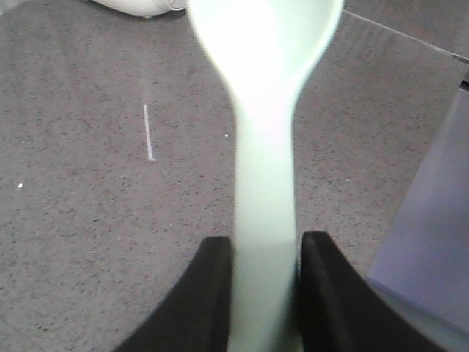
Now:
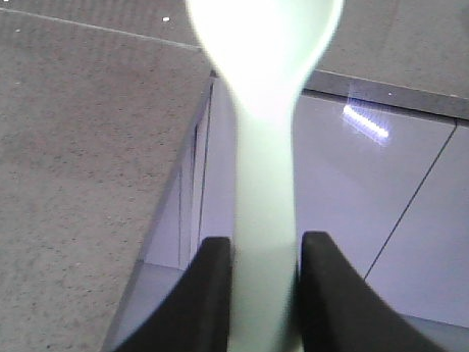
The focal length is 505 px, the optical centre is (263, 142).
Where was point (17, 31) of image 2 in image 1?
hidden
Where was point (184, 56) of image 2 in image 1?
[439, 60]
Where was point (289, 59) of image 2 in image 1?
moved
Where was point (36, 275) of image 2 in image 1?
[313, 202]
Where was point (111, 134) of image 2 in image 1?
[374, 109]
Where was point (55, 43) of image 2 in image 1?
hidden
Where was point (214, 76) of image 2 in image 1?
[460, 84]
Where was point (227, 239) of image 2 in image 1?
on the gripper
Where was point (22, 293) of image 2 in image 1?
[303, 211]
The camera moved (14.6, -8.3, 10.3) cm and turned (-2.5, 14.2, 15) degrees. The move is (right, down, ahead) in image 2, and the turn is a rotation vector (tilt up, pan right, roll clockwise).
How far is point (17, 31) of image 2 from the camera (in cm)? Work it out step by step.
Match in image 1: hidden, so can't triangulate
Depth by eye ≈ 74.5 cm
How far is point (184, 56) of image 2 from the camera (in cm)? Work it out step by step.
Match in image 1: (439, 60)
Lens distortion: small
Corrected for the turn = (439, 60) rotated by (2.5, -14.2, -15) degrees = (281, 16)
Parallax in x = 281 - 184 = 97 px
Pixels from centre = 281 - 263 = 18 px
Depth = (focal length * move right - pixels from centre * move ahead) / parallax = (505 * 14.6 - 18 * 10.3) / 97 = (7373 - 185.4) / 97 = 7187.6 / 97 = 74.1 cm
